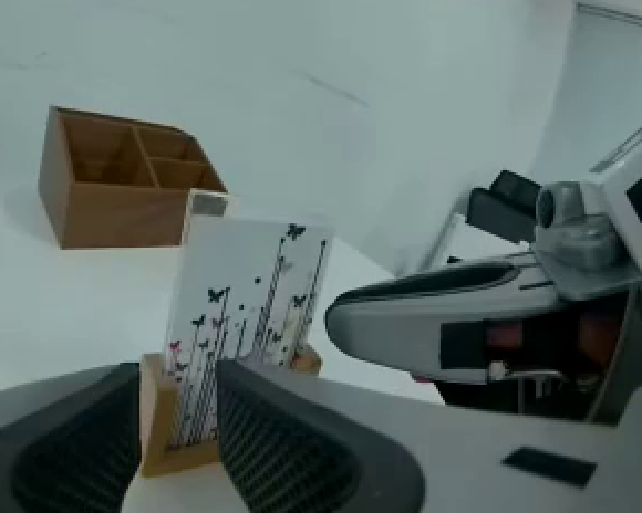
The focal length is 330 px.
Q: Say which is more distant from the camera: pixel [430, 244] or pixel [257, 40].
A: Pixel [430, 244], it's more distant.
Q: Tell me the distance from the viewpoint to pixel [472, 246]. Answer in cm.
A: Somewhere near 107.2 cm.
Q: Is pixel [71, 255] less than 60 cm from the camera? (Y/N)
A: Y.
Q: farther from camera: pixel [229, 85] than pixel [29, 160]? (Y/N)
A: Y.
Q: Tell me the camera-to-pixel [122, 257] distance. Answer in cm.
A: Roughly 29.2 cm.
